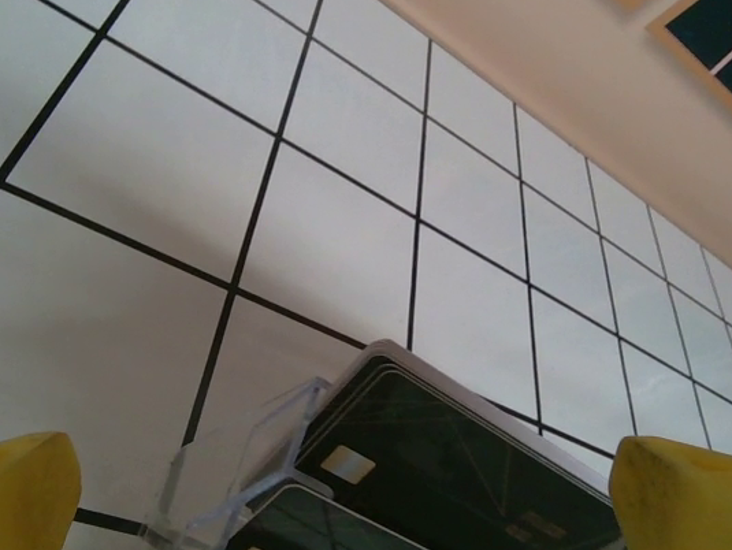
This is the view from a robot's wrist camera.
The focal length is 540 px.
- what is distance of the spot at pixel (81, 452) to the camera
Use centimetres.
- Looks like 17.6 centimetres.
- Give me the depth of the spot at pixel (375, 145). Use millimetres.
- I'd say 343 millimetres.
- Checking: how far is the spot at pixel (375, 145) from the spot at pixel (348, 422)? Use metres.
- Close to 0.248 metres.
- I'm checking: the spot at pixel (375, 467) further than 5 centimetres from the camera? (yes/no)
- yes
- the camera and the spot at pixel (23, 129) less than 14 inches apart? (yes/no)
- yes
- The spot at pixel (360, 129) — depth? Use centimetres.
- Its depth is about 34.2 centimetres.
